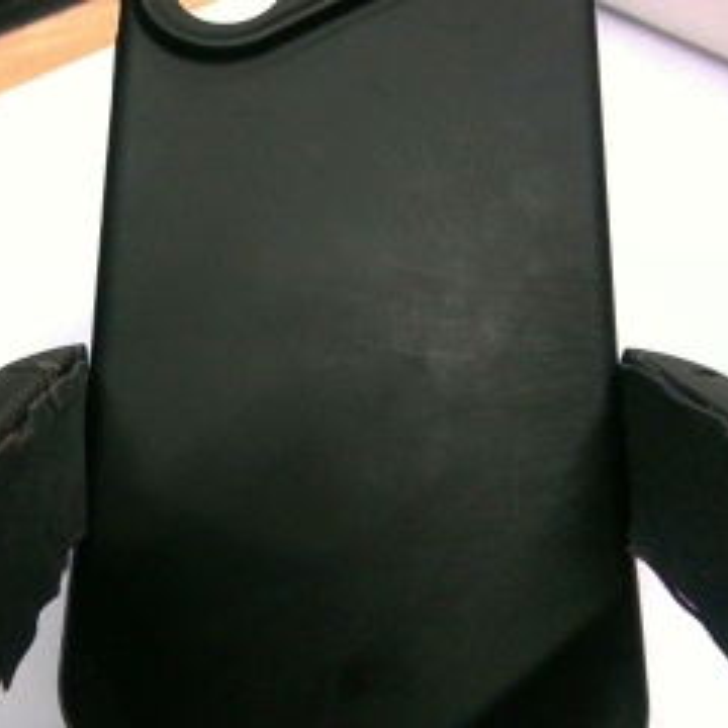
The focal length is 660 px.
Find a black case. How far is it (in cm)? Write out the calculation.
Location: (353, 568)
Edges: (96, 364), (615, 361)
Size in the image = √((615 - 96)² + (364 - 361)²) = 519 px
True size ≈ 7.5 cm
Depth = focal length × true size / size in the image = 660 × 7.5 / 519 = 9.5 cm
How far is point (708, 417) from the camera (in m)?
0.077
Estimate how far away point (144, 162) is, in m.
0.105
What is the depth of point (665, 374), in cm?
8.7
